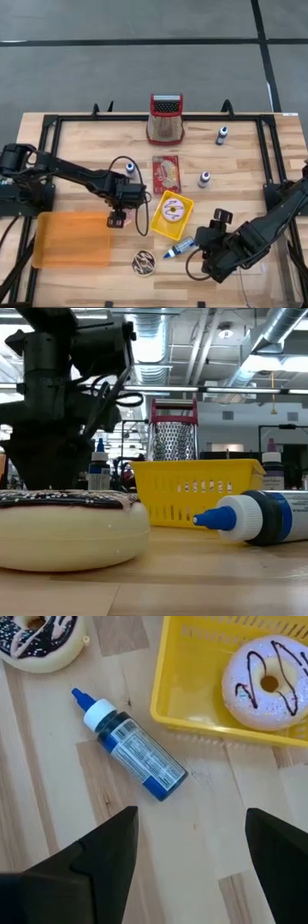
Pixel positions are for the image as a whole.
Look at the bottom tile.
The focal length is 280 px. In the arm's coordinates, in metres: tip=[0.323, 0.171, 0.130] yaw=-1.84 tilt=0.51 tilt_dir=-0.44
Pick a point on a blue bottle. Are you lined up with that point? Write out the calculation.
Blue bottle: pixel (130, 744)
Spot straight below the gripper: (163, 813)
Offset right in the picture ≈ -0.029 m
Offset up in the picture ≈ 0.054 m
Picture right, in the arm's axes = (cos(yaw), sin(yaw)) = (cos(-1.84), sin(-1.84)) = (-0.266, -0.964)
Picture up, in the arm's axes = (-sin(yaw), cos(yaw)) = (0.964, -0.266)
Move = offset right × picture right + offset up × picture up = -0.029 × (-0.266, -0.964) + 0.054 × (0.964, -0.266) = (0.060, 0.014) m
Target = tip + move = (0.323, 0.171) + (0.060, 0.014) = (0.383, 0.185) m
Length of the move = √(0.060² + 0.014²) = 0.062 m
Lined up (within 0.02 m)? 0.062 ≥ 0.02, so no
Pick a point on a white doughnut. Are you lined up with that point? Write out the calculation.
White doughnut: pixel (272, 681)
Spot straight below the gripper: (163, 813)
Offset right in the picture ≈ 0.094 m
Offset up in the picture ≈ 0.116 m
Picture right, in the arm's axes = (cos(yaw), sin(yaw)) = (cos(-1.84), sin(-1.84)) = (-0.266, -0.964)
Picture up, in the arm's axes = (-sin(yaw), cos(yaw)) = (0.964, -0.266)
Move = offset right × picture right + offset up × picture up = 0.094 × (-0.266, -0.964) + 0.116 × (0.964, -0.266) = (0.087, -0.121) m
Target = tip + move = (0.323, 0.171) + (0.087, -0.121) = (0.410, 0.050) m
Length of the move = √(0.087² + (-0.121)²) = 0.149 m
Lined up (within 0.02 m)? 0.149 ≥ 0.02, so no
